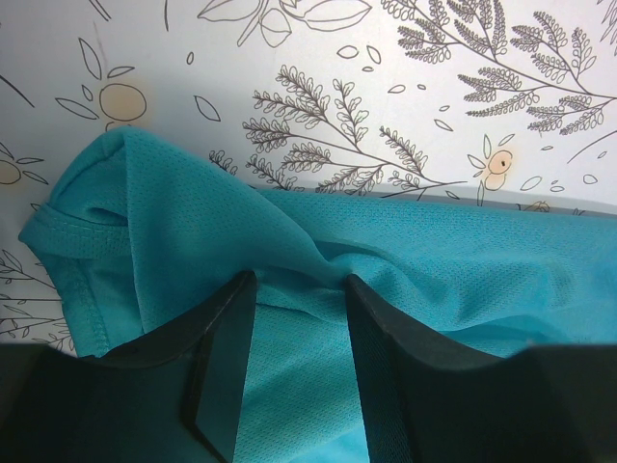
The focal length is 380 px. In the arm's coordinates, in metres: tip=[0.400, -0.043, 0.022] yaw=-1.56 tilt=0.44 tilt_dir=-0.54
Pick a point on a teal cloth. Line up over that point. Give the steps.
Teal cloth: at (145, 227)
Going straight down, the gripper lands at: (297, 280)
Offset right in the picture ≈ -0.050 m
Offset up in the picture ≈ 0.036 m
Picture right, in the arm's axes = (cos(yaw), sin(yaw)) = (cos(-1.56), sin(-1.56)) = (0.011, -1.000)
Picture up, in the arm's axes = (-sin(yaw), cos(yaw)) = (1.000, 0.011)
Move = offset right × picture right + offset up × picture up = -0.050 × (0.011, -1.000) + 0.036 × (1.000, 0.011) = (0.035, 0.050) m
Target = tip + move = (0.400, -0.043) + (0.035, 0.050) = (0.435, 0.007) m
Length of the move = √(0.035² + 0.050²) = 0.061 m
Lined up to begin with (within 0.02 m)? 0.061 ≥ 0.02, so no
